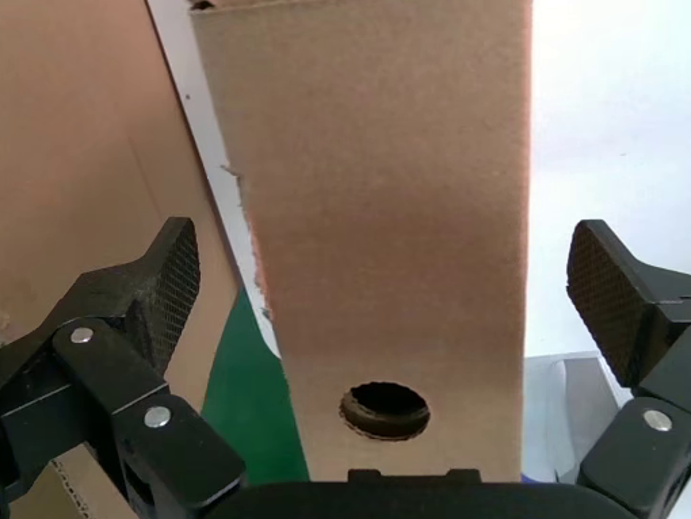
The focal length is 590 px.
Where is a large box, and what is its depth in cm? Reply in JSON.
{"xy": [362, 21], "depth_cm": 9.1}
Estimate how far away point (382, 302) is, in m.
0.119
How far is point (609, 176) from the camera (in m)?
0.385
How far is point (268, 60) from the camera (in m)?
0.095
